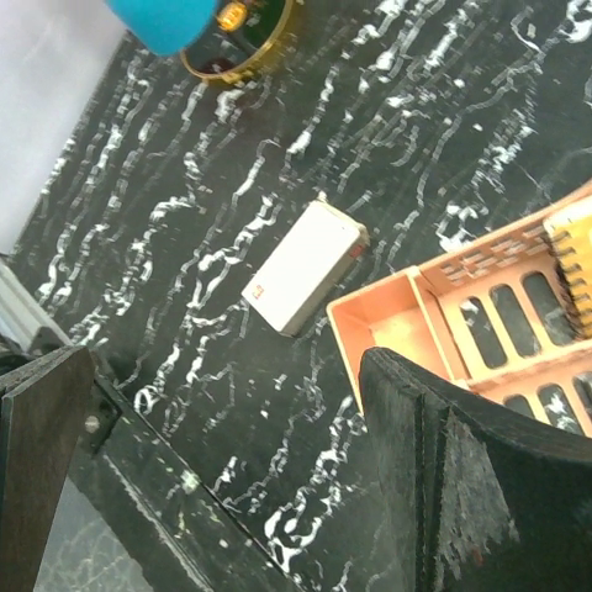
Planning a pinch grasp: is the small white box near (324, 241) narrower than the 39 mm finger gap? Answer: no
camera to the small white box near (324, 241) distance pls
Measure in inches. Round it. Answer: 17 in
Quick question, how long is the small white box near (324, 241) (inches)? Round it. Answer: 5 in
